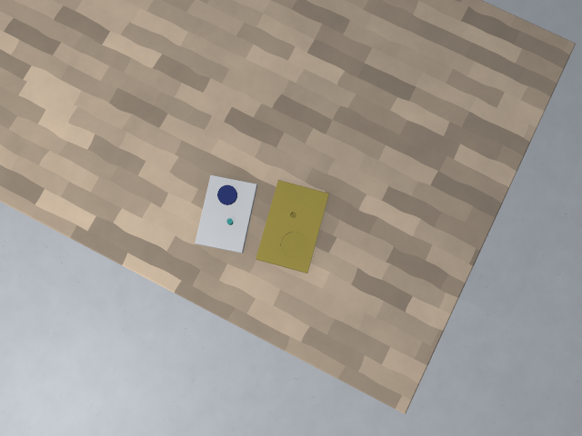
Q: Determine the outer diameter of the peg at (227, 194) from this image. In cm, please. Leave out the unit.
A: 3
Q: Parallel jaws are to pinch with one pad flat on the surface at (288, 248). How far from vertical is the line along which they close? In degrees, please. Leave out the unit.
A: 1
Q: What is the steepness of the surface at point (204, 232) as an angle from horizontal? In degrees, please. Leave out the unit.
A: 0
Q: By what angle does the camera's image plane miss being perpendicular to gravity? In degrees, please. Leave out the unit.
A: 10
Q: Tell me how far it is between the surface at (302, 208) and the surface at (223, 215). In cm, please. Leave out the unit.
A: 11
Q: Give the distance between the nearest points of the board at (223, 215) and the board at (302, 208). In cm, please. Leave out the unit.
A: 2
